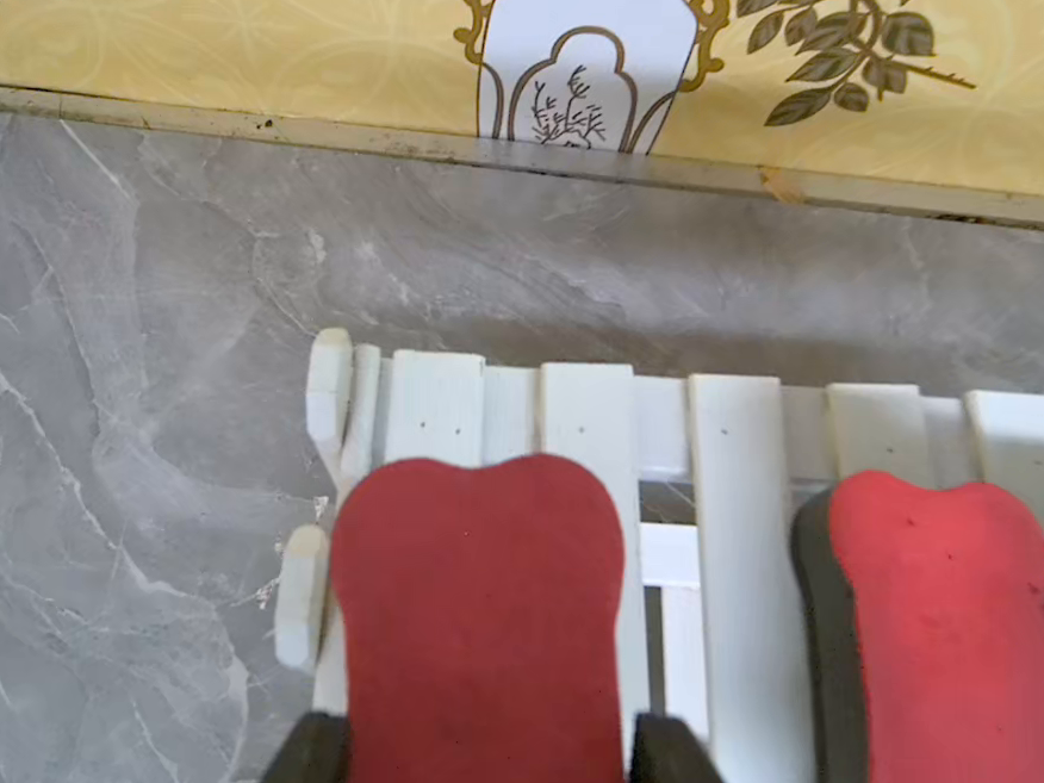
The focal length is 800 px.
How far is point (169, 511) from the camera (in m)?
0.43
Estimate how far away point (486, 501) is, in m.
0.10
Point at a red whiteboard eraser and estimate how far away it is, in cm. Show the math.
Position in the image: (478, 606)
Opposite edges: (348, 750), (621, 750)
Apparent span = 621 - 348 = 273 px
Physical span ≈ 2.9 cm
Distance = focal length × physical span / apparent span = 800 × 2.9 / 273 = 8.5 cm
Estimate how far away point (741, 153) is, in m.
0.56
